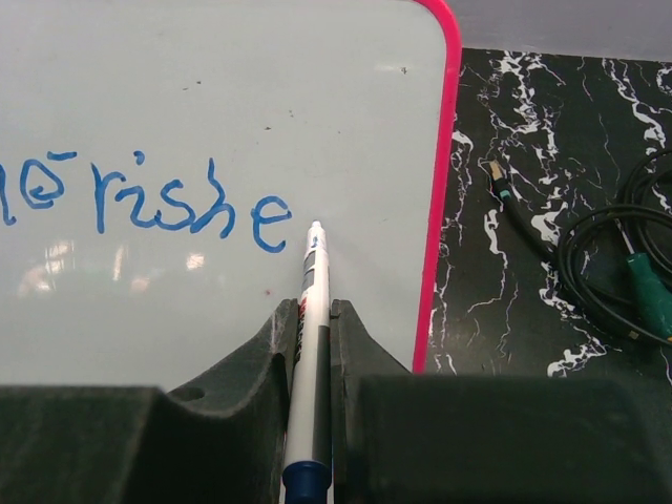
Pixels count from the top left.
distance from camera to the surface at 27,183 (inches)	8.3
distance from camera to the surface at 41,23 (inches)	7.4
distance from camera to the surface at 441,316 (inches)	15.1
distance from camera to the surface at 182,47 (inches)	7.3
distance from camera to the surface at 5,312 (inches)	9.2
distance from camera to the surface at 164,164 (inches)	7.9
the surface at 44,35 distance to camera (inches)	7.5
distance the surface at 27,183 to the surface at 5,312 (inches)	2.8
